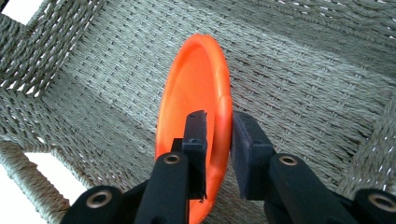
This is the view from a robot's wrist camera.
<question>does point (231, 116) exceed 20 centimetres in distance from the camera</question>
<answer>No</answer>
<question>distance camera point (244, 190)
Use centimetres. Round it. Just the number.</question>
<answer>8</answer>
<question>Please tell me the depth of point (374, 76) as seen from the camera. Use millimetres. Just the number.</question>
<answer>187</answer>
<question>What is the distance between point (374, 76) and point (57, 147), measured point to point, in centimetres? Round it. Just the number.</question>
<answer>31</answer>
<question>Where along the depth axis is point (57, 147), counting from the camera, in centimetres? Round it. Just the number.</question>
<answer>20</answer>
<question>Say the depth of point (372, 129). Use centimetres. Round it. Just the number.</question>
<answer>18</answer>
